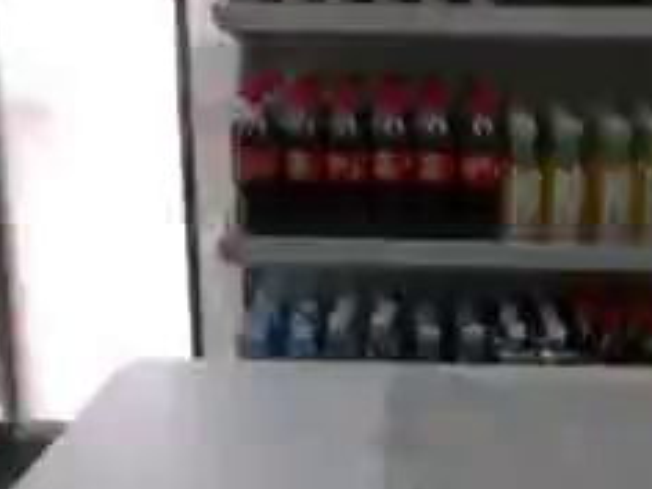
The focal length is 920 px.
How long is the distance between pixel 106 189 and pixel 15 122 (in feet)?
0.813

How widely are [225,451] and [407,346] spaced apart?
3.184 ft

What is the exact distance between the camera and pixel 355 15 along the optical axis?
4.689ft

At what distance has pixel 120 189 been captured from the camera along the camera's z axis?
214.8 cm

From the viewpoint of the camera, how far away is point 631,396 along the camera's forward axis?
662mm

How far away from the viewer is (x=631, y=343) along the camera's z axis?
146.3 centimetres

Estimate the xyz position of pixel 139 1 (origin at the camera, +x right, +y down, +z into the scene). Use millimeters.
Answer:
(-398, -519, 2069)

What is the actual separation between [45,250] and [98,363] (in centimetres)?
29.5

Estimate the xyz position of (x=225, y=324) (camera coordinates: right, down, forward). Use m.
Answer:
(-0.173, 0.142, 1.598)

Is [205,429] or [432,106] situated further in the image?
[432,106]

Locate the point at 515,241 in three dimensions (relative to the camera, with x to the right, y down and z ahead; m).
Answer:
(0.305, -0.003, 1.457)

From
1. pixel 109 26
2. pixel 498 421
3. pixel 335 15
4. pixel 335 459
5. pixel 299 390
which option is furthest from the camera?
pixel 109 26

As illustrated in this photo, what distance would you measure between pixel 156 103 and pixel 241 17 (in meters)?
0.696

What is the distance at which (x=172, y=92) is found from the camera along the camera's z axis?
82.43 inches

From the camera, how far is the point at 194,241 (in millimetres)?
1409

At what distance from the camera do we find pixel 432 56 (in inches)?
68.21

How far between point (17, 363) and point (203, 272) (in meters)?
0.992

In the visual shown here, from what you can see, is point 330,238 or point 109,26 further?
point 109,26

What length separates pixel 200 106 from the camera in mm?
1428

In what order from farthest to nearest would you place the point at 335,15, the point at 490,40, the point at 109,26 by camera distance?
1. the point at 109,26
2. the point at 490,40
3. the point at 335,15

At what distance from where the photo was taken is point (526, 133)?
144.9 centimetres

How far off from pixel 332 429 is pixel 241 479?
0.088 m

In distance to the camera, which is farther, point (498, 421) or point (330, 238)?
point (330, 238)
